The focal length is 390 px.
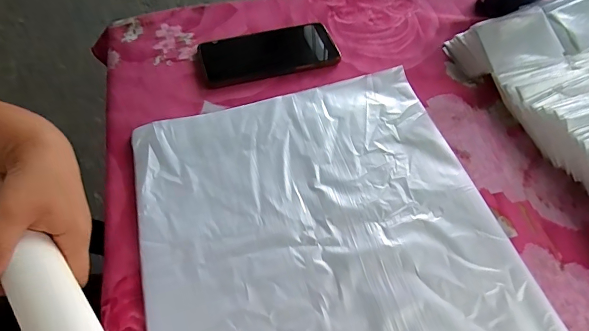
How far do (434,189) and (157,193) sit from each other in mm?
259

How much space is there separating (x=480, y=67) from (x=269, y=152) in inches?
10.40

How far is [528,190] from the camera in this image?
379 millimetres

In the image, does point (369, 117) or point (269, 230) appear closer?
point (269, 230)

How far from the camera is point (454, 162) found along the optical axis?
0.39 meters

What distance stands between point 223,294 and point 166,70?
0.926ft

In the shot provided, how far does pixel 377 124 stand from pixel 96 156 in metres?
0.95

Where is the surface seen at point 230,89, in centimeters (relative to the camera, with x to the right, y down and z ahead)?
(-7.3, -8.7, 44.4)

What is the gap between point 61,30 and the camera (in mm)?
1405

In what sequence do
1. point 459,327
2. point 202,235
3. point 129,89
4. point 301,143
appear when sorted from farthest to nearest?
point 129,89 → point 301,143 → point 202,235 → point 459,327

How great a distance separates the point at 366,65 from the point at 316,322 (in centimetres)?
30.5

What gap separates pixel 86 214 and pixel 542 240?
0.39 meters

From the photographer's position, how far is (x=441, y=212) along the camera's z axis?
0.36 meters

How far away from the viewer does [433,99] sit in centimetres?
44.2

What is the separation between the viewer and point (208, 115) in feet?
1.36

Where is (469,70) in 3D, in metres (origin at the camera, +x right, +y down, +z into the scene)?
(0.204, -0.112, 0.463)

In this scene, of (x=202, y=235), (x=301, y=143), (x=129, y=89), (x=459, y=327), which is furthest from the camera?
(x=129, y=89)

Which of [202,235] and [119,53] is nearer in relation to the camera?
[202,235]

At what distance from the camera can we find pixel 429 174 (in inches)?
14.97

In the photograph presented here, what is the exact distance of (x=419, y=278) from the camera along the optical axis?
0.33 meters

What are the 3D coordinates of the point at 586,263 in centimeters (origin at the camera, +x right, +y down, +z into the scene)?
(24.8, 8.4, 34.2)

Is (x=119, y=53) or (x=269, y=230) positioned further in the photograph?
(x=119, y=53)

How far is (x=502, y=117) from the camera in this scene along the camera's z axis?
0.43 metres
